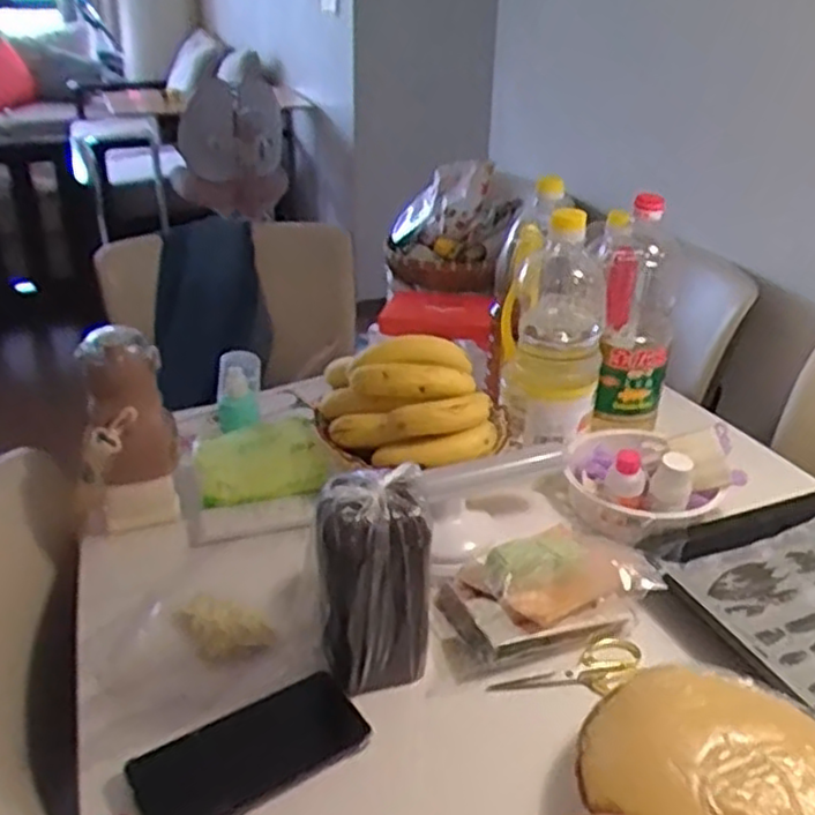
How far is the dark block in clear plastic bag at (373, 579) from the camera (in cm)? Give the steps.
Endpoints: (368, 469), (384, 689)
True span: about 17.3 cm
Apparent span = sqrt((384 - 368)^2 + (689 - 469)^2) = 221 px
Focal length: about 810 px
Distance = focal length * true span / apparent span = 810 * 17.3 / 221 = 63.4 cm
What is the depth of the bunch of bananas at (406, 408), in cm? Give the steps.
Endpoints: (317, 403), (492, 403)
True span: about 18.6 cm
Apparent span = 492 - 317 = 175 px
Distance = focal length * true span / apparent span = 810 * 18.6 / 175 = 86.1 cm
